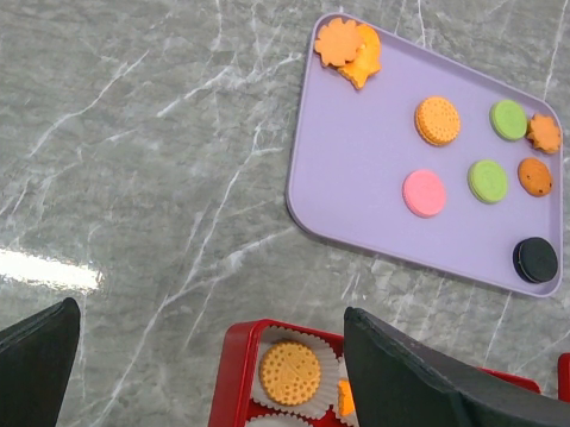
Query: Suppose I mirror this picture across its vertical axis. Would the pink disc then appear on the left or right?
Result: left
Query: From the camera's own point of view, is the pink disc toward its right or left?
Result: right
